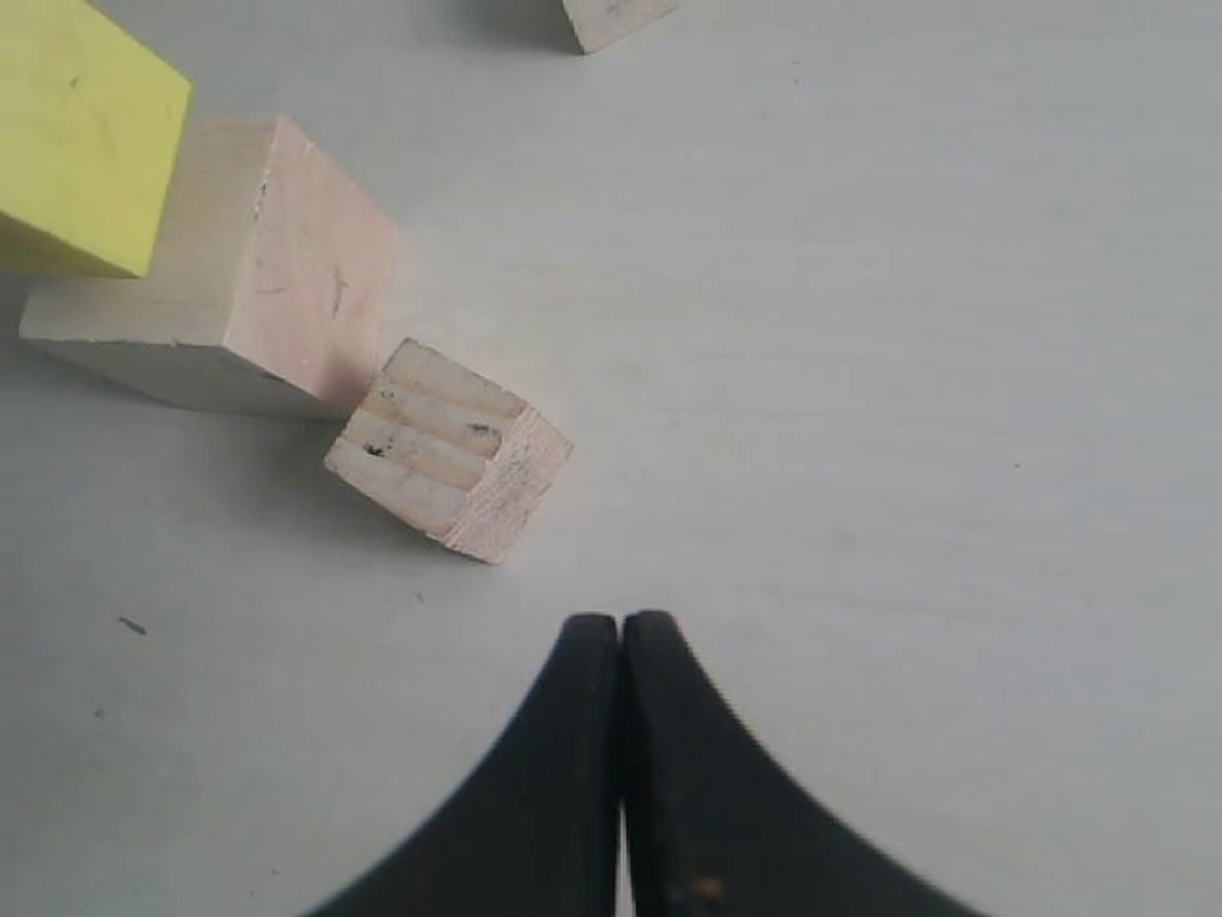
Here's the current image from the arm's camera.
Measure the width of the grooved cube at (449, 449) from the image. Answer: roughly 67mm
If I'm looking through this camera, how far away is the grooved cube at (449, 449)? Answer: roughly 285mm
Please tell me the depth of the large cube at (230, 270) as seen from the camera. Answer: roughly 286mm
